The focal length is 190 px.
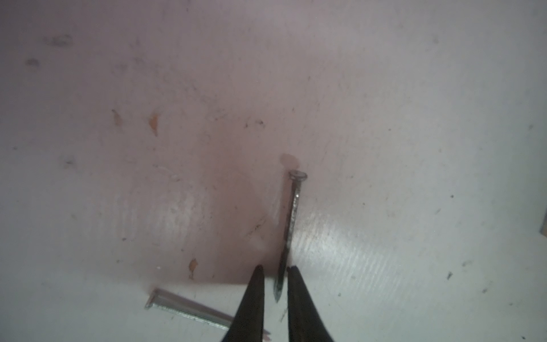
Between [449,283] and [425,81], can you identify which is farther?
[449,283]

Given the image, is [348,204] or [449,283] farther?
[449,283]

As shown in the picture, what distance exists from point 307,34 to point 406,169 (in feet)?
0.240

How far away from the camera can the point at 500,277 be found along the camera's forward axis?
0.123 m

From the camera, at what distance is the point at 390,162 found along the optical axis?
0.090 meters

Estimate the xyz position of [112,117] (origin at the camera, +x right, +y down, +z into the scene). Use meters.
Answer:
(-0.059, -0.017, 0.070)

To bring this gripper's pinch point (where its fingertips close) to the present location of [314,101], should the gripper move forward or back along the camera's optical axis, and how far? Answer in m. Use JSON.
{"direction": "back", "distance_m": 0.017}

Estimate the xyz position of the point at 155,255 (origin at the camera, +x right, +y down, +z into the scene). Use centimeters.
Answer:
(-5.4, 3.7, 8.7)

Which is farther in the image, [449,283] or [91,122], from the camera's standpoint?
[449,283]

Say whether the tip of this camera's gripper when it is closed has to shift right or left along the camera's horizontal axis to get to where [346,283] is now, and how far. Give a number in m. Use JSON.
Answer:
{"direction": "right", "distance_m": 0.040}

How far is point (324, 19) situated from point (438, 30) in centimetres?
4.8

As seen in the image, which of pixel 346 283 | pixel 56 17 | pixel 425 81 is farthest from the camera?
pixel 346 283

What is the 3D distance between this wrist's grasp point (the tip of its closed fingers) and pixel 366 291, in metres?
0.057

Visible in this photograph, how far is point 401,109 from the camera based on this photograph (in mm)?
84

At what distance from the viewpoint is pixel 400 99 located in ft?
0.271

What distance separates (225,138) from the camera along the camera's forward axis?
0.077 metres

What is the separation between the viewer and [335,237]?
0.097 meters

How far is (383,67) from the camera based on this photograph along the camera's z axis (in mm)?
78

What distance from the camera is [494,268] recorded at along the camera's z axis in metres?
0.120

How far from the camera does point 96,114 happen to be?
6.9cm

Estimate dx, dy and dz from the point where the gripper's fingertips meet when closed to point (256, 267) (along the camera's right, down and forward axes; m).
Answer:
(-0.009, -0.006, -0.004)

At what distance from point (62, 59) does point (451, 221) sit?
183 mm

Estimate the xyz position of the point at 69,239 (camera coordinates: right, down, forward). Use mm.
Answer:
(-85, 28, 80)

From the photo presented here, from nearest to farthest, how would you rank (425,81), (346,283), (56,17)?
(56,17)
(425,81)
(346,283)

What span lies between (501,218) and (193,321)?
0.586 feet

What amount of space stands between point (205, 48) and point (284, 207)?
0.221 ft
